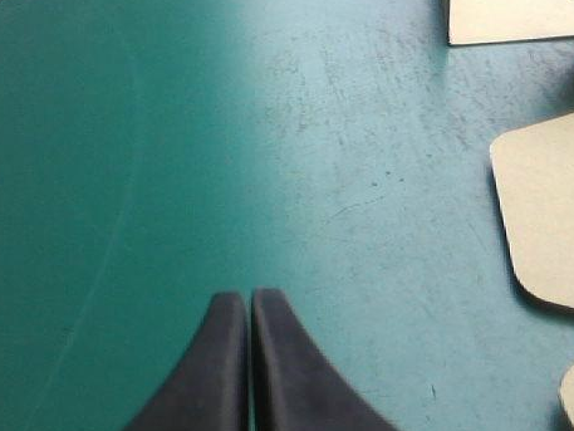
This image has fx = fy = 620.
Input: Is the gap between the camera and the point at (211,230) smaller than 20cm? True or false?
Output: false
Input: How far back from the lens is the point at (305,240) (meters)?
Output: Its depth is about 0.368m.
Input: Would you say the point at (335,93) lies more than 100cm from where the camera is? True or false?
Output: false
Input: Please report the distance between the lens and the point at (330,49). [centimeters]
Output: The camera is 52.0cm from the point at (330,49).
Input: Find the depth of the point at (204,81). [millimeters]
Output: Roughly 511mm.
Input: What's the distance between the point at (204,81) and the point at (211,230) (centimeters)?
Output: I'd say 17.8cm.
